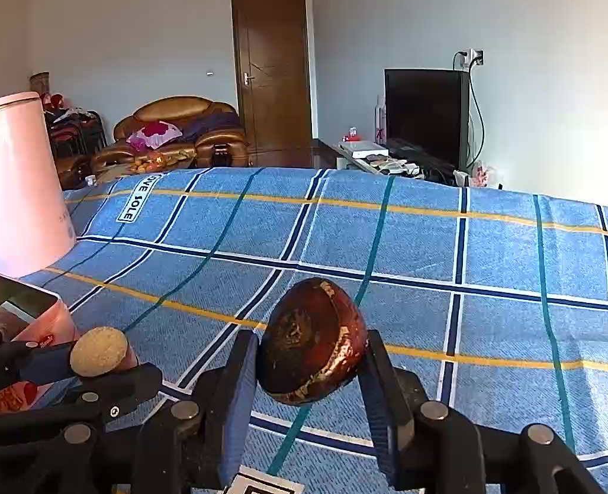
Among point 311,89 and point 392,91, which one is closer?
point 392,91

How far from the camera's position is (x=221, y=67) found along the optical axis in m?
3.784

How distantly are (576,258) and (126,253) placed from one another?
1.525 feet

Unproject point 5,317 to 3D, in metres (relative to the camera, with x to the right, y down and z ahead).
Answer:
(-0.219, 0.052, 0.197)

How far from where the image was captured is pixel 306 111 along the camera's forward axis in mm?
4306

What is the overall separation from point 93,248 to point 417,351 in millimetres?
383

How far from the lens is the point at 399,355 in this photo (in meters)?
0.226

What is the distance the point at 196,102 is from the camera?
3581 mm

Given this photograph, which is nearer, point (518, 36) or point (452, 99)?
point (518, 36)

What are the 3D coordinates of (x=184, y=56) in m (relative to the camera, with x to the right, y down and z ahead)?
(-1.373, -2.186, 3.607)

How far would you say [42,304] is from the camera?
24.0cm

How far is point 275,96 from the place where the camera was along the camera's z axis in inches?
162.46

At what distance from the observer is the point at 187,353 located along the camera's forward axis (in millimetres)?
238

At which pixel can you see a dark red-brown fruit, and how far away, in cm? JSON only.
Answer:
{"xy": [313, 339], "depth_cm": 10.5}

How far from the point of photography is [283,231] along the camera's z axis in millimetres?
357

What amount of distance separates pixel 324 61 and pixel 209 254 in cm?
393.8

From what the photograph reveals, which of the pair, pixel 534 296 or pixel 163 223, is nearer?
pixel 534 296

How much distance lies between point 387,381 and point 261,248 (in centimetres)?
27.2
